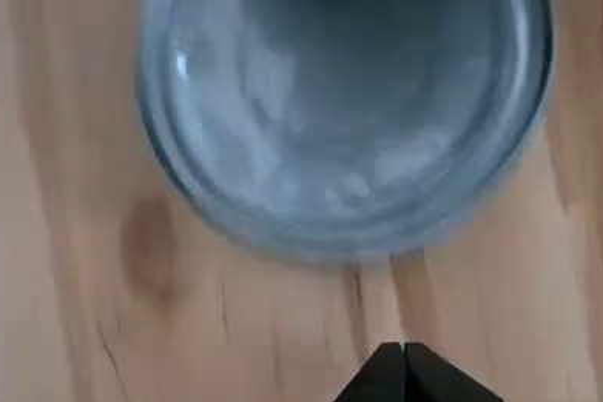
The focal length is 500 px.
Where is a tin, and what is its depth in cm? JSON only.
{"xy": [343, 123], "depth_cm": 12.1}
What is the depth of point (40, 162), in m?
0.143
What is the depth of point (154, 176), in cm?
13.7
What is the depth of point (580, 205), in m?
0.120
